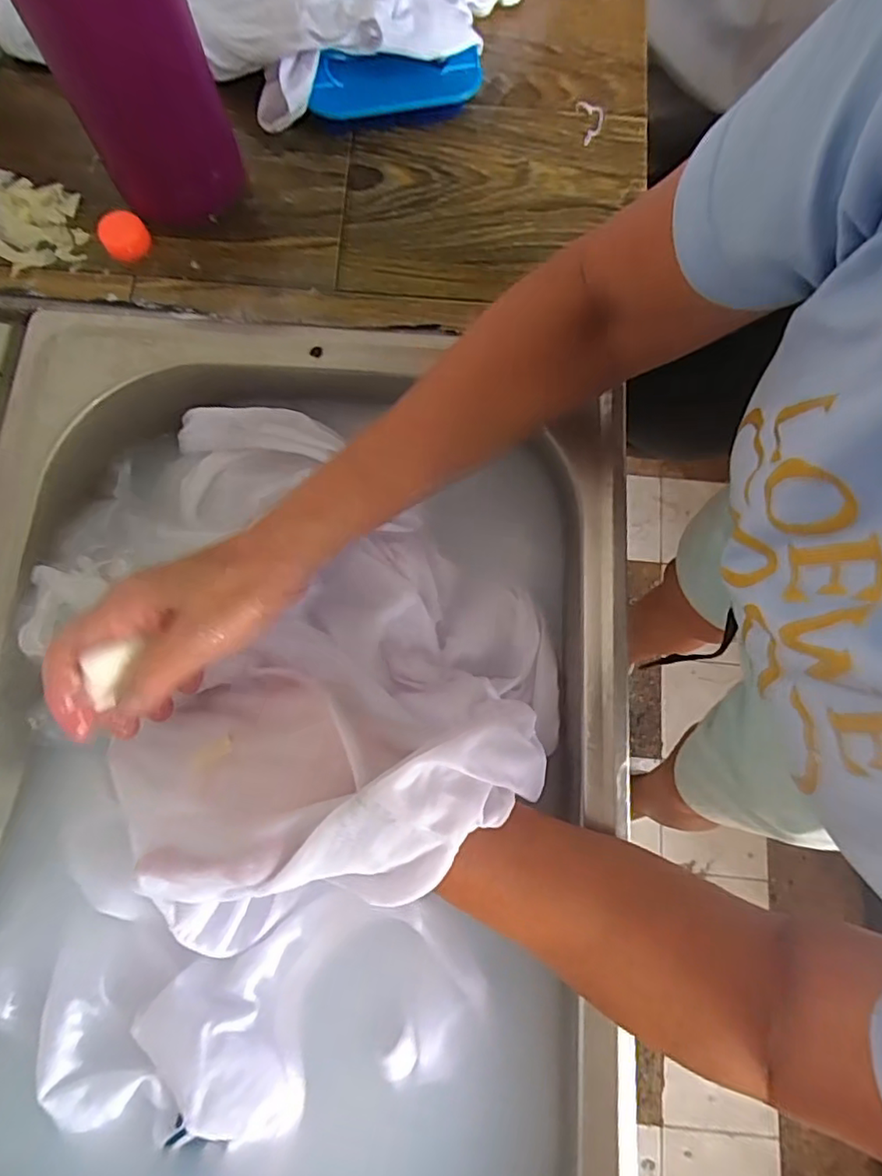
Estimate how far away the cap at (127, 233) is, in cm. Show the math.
Edges: (97, 236), (151, 236)
Physical size: about 3.8 cm
Size in the image = 151 - 97 = 54 px
Focal length: about 580 px
Distance = focal length * physical size / size in the image = 580 * 3.8 / 54 = 40.8 cm
